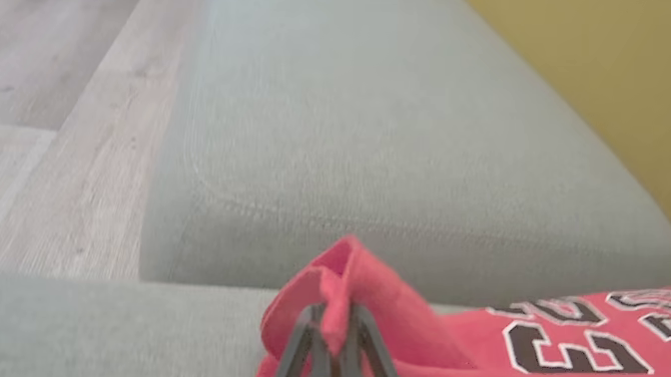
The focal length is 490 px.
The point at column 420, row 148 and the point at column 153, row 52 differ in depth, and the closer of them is the point at column 420, row 148.
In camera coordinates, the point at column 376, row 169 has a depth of 0.455 meters.
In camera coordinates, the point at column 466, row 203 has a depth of 0.455 meters.
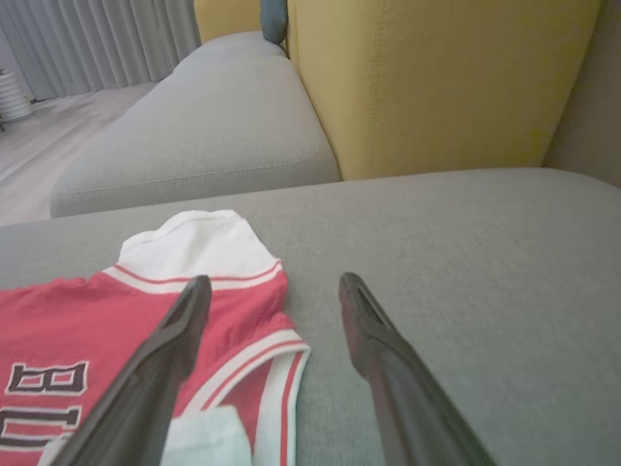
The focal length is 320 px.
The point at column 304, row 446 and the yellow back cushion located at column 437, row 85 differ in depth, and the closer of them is the point at column 304, row 446.
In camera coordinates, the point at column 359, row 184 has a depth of 0.402 meters.
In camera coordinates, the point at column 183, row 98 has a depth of 0.877 meters.
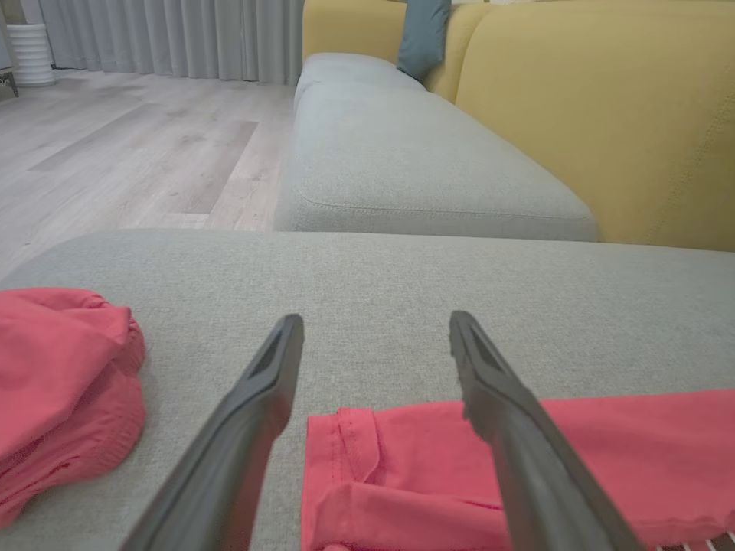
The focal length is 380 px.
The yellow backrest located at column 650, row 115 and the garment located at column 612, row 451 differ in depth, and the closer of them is the garment.
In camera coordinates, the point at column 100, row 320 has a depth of 0.199 meters.
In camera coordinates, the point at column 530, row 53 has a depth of 0.983 meters.
